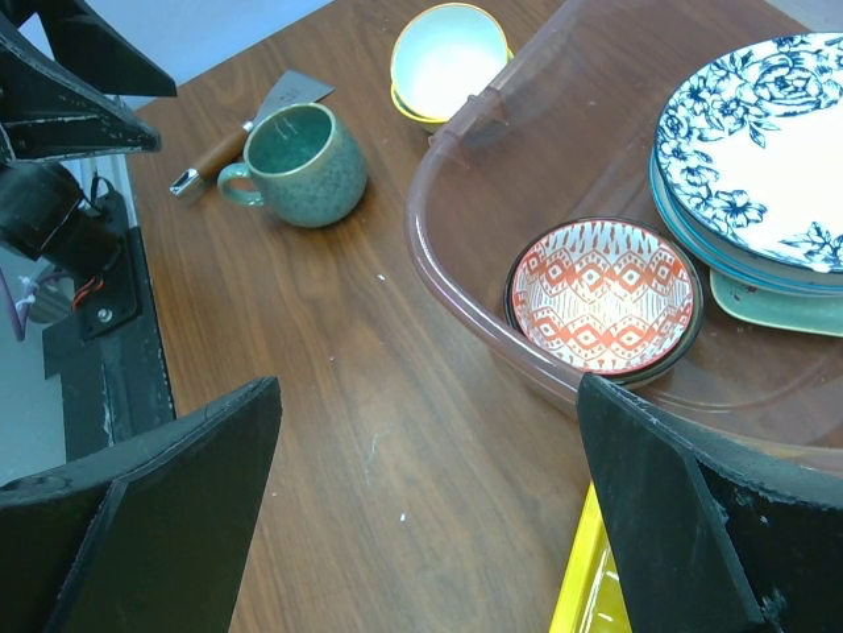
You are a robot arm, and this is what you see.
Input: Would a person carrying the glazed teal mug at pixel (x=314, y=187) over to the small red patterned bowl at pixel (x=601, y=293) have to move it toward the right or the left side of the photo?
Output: right
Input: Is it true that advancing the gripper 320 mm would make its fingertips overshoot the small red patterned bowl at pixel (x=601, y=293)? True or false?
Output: true
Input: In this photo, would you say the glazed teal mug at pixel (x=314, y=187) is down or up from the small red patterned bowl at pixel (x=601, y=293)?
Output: up
